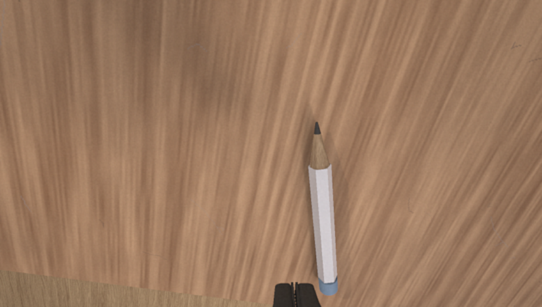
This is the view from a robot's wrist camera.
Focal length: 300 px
1. which is deeper the spot at [255, 300] or the pencil seen at [323, 215]
The spot at [255, 300].
2. which is deeper the spot at [391, 33] or the spot at [156, 221]
The spot at [156, 221].
3. which is deeper the spot at [291, 135] or the spot at [0, 252]
The spot at [0, 252].
